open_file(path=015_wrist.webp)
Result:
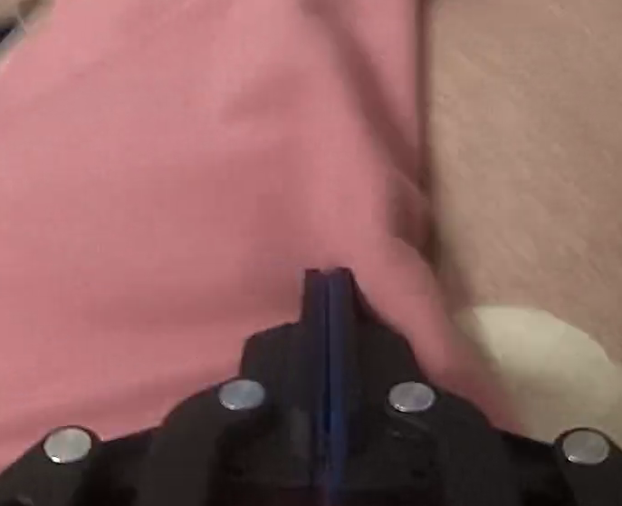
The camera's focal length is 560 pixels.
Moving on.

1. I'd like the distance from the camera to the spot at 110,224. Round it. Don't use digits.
thirteen centimetres
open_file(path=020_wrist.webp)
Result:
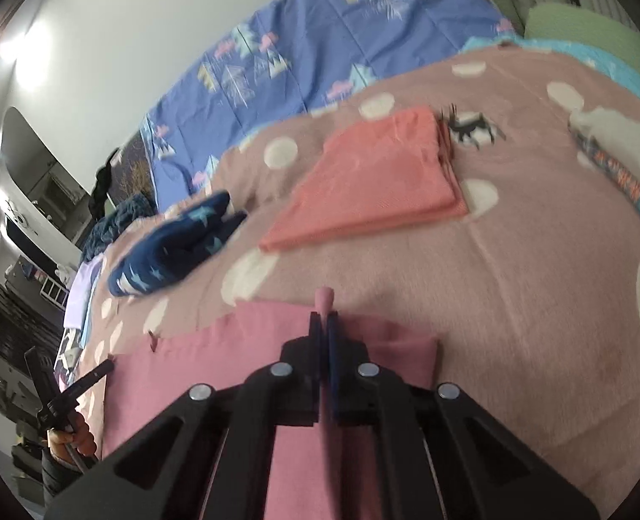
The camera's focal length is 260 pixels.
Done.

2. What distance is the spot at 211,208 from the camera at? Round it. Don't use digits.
forty-one centimetres
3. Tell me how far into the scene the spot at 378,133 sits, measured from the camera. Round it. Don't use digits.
thirty-four centimetres
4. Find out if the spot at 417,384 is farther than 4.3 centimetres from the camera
yep
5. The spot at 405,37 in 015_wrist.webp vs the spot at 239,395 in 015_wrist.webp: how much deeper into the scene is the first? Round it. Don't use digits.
four centimetres
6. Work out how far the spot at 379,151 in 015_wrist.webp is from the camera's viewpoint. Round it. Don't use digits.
eleven centimetres
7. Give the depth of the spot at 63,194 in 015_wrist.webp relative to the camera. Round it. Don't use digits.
fourteen centimetres
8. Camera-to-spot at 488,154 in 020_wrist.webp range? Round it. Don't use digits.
twenty-three centimetres
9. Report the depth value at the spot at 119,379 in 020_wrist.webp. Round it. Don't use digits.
twenty-six centimetres
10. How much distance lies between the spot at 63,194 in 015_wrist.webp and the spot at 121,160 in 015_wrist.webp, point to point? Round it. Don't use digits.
two centimetres
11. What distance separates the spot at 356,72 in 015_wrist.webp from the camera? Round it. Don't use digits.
twelve centimetres
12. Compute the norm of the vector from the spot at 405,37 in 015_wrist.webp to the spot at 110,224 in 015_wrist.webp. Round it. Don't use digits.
nine centimetres
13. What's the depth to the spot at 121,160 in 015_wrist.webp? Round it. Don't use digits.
fourteen centimetres
